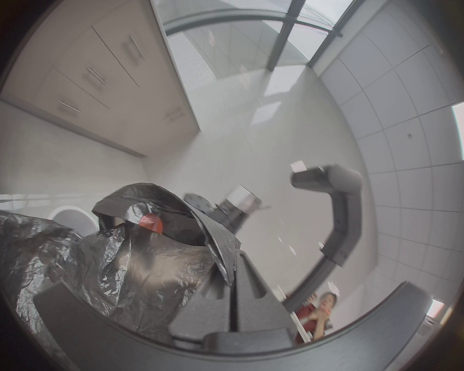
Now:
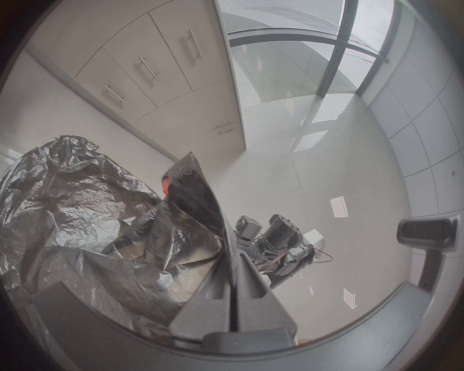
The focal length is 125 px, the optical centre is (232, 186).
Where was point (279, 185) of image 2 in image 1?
[236, 159]
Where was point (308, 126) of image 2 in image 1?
[257, 101]
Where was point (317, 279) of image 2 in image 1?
[285, 235]
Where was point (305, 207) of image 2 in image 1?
[262, 175]
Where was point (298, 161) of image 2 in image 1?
[251, 134]
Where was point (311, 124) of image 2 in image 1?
[262, 98]
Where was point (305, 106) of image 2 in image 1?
[256, 80]
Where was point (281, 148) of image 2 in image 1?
[233, 124]
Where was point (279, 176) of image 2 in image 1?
[234, 151]
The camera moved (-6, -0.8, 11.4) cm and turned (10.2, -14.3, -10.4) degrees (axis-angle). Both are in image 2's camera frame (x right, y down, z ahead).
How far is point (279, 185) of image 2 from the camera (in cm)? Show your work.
Same point in image 1: (236, 159)
Lens distortion: small
With the camera's turn undone = (236, 159) rotated by (-10.2, 14.3, 10.4) degrees = (271, 185)
Disparity in x = 271 - 279 = -8 px, too small to triangulate
Depth ~ 114.9 cm
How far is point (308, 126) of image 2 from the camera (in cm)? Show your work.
Same point in image 1: (257, 101)
Lens distortion: too large to triangulate
Depth ~ 121.6 cm
